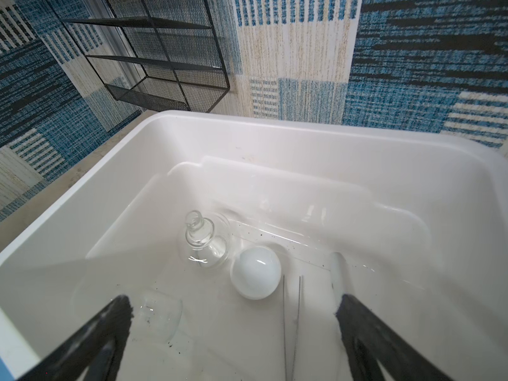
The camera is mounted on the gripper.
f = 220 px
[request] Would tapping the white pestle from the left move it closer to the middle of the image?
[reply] no
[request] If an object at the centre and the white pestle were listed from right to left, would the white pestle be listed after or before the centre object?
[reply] before
